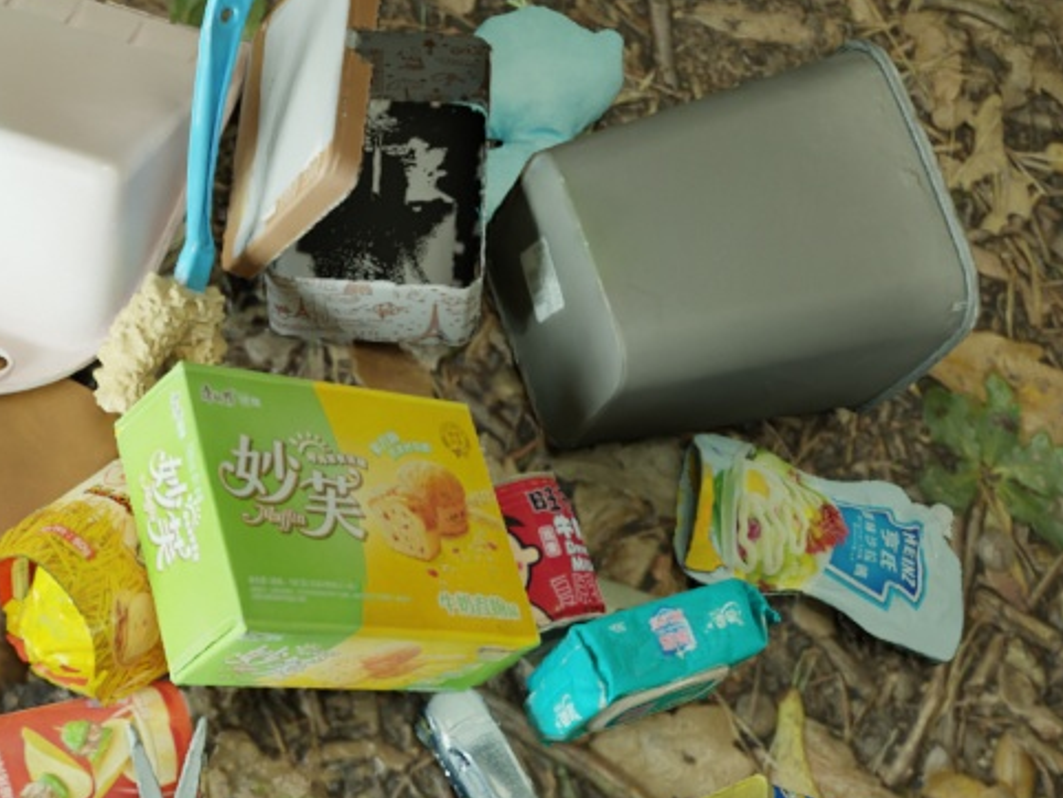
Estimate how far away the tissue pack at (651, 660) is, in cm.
115.7
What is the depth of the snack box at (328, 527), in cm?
109.0
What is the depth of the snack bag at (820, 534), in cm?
125.2
